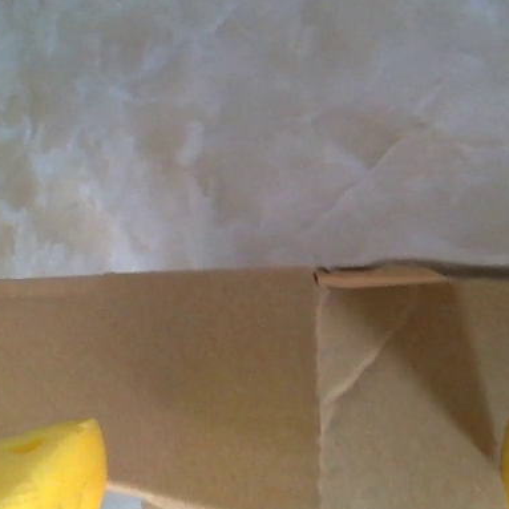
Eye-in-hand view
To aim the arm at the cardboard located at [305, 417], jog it 0.0 cm to the right and 1.0 cm up.
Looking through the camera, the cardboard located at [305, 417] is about 8.6 cm away.
